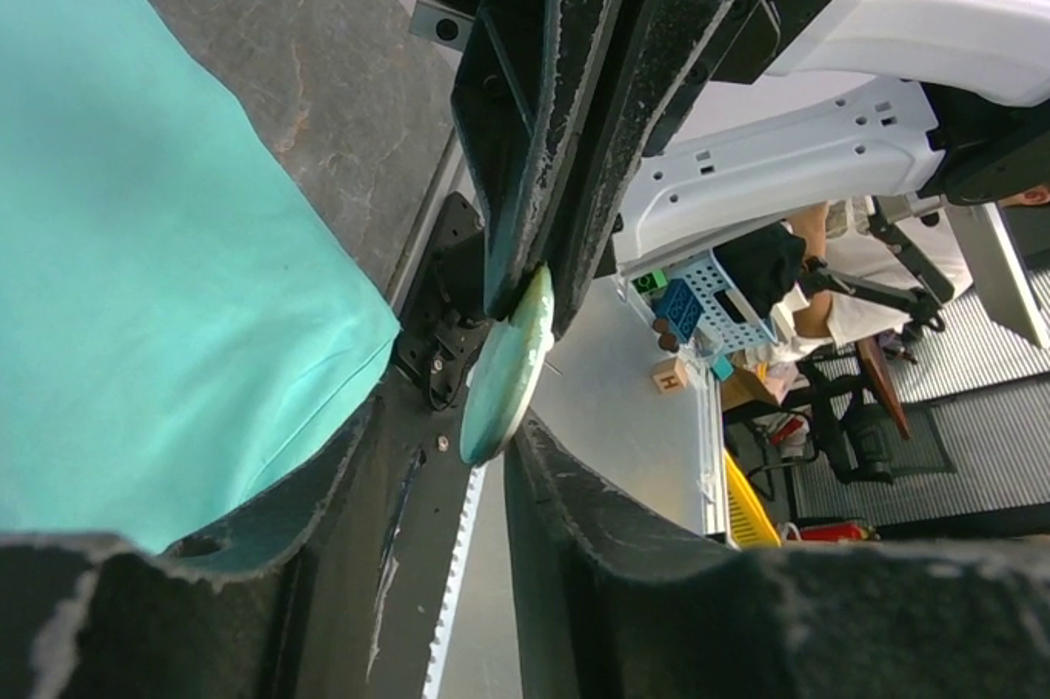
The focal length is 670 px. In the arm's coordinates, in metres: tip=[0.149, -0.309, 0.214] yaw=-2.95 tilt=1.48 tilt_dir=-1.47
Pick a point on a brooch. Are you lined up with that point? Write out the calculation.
Brooch: at (508, 371)
Going straight down, the gripper lands at: (81, 560)
Offset right in the image: about -0.014 m, after correcting for the viewing angle (in raw pixels, the point is right of the landing spot)
Offset up in the image: about -0.006 m, after correcting for the viewing angle (in raw pixels, the point is above the landing spot)
Image right, in the arm's axes = (cos(yaw), sin(yaw)) = (cos(-2.95), sin(-2.95)) = (-0.982, -0.190)
Image up, in the arm's axes = (-sin(yaw), cos(yaw)) = (0.190, -0.982)
Move = offset right * image right + offset up * image up = -0.014 * (-0.982, -0.190) + (-0.006) * (0.190, -0.982) = (0.013, 0.009) m
Goal = tip + move = (0.149, -0.309) + (0.013, 0.009) = (0.162, -0.300) m
Distance to move = sqrt(0.013^2 + 0.009^2) = 0.016 m
Lined up (within 0.02 m)? 0.016 < 0.02, so yes
